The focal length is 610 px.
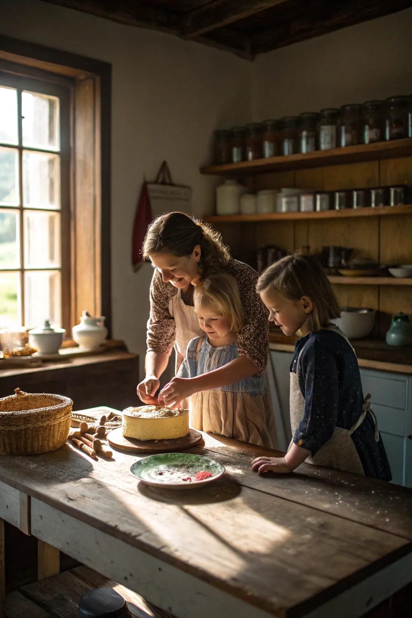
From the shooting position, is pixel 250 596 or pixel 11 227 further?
pixel 11 227

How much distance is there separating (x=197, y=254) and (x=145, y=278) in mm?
1633

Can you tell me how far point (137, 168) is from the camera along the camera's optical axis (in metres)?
3.75

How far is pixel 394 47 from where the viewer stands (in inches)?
142

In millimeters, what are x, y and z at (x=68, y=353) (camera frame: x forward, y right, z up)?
(3297, -741, -242)

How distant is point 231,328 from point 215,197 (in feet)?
7.56

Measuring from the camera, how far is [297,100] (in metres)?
4.15

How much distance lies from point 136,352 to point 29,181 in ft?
3.92

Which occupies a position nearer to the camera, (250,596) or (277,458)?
(250,596)

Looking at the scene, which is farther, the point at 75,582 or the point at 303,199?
the point at 303,199

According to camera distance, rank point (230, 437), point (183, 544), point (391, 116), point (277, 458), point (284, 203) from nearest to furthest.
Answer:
point (183, 544)
point (277, 458)
point (230, 437)
point (391, 116)
point (284, 203)

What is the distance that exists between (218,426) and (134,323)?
1707 millimetres

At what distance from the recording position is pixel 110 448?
192cm

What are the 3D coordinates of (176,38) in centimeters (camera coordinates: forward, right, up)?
(391, -19, 173)

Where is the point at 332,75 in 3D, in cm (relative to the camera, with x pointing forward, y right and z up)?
(394, 81, 151)

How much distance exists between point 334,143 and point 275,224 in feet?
2.77

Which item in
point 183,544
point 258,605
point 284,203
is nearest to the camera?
point 258,605

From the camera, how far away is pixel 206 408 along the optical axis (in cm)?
222

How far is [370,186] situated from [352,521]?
277 centimetres

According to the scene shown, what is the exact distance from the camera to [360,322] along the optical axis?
11.7ft

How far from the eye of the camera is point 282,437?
3725 mm

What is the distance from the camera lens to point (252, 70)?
441 centimetres

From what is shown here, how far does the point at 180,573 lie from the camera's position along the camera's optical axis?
1.20 meters
